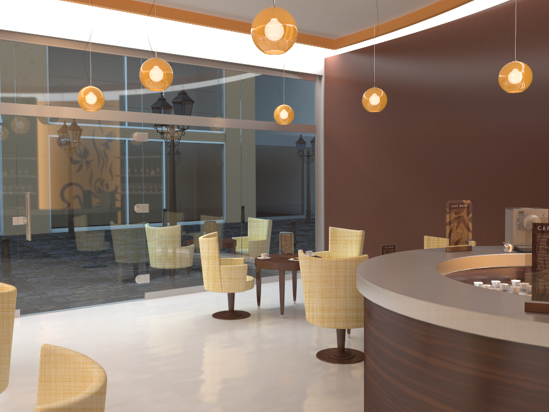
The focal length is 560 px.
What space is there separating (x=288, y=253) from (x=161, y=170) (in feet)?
7.45

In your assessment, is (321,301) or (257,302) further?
(257,302)

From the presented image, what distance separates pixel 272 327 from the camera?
6.41 metres

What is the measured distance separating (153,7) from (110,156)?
2055mm

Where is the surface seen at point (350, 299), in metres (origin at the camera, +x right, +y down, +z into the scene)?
(0.68, 0.83, 4.96)

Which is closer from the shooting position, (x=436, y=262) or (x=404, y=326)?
(x=404, y=326)

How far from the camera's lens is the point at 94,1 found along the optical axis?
269 inches

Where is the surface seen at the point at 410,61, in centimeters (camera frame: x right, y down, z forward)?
(198, -209, 806)

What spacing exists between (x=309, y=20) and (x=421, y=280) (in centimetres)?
578

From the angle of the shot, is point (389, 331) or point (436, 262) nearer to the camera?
point (389, 331)

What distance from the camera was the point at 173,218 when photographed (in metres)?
8.16

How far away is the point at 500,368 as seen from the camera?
2.42 meters

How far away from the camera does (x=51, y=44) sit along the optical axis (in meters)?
7.06

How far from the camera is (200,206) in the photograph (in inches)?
331

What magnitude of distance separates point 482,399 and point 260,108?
7039 mm

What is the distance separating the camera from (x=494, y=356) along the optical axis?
2.44 m

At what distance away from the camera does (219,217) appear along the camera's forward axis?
8.61 m

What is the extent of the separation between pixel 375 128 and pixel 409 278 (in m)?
5.72

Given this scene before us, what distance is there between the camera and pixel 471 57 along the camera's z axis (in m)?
7.11

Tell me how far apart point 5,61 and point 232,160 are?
3.41 metres

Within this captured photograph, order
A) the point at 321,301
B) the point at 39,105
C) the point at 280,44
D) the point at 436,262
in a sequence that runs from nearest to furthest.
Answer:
the point at 280,44
the point at 436,262
the point at 321,301
the point at 39,105

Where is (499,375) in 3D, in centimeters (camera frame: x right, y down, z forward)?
(98, 74, 243)

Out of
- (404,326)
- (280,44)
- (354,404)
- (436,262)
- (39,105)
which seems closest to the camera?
(404,326)
